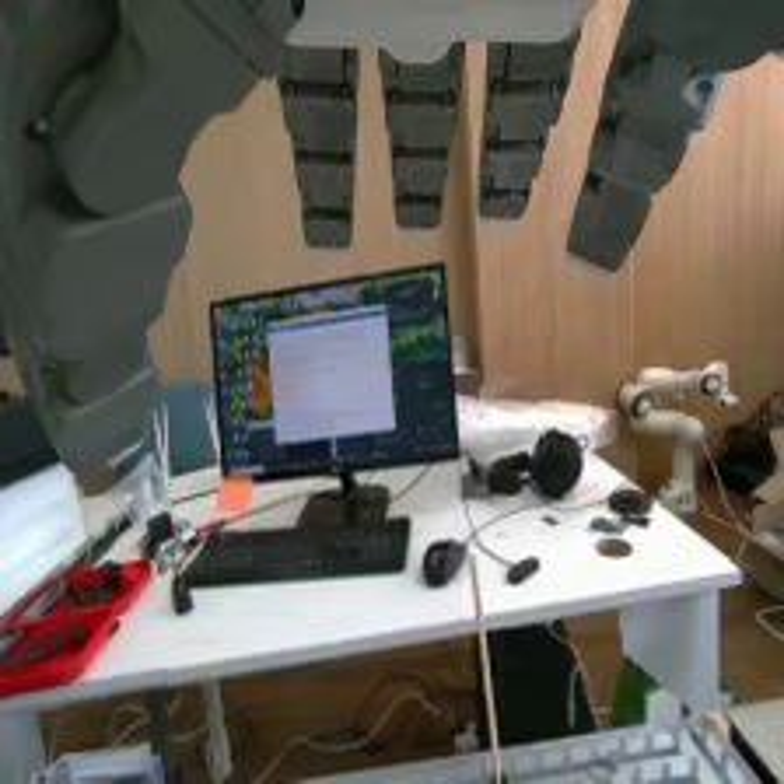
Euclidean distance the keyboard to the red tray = 39.7 centimeters.
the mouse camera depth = 81.9 centimeters.
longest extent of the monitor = 53.5 centimeters.
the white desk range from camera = 79.0 centimeters.
